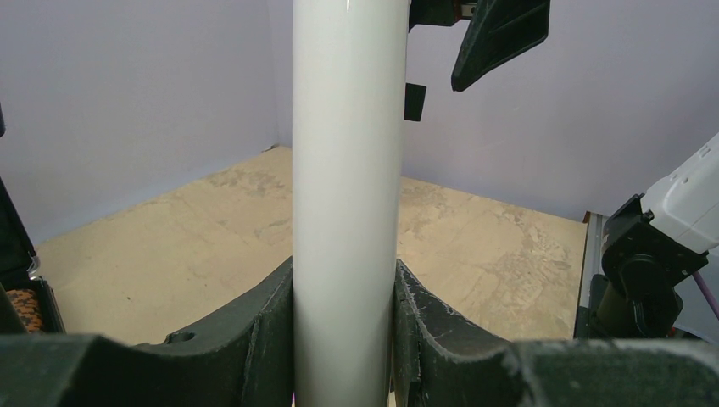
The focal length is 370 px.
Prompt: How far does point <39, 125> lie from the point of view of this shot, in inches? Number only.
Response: 20.7

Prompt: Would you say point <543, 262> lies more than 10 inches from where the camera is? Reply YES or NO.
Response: YES.

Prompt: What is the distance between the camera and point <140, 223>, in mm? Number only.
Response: 594

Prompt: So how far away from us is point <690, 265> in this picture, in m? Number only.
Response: 0.320

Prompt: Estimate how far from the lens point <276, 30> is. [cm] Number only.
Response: 83.7

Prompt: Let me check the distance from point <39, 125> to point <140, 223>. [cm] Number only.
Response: 19.3

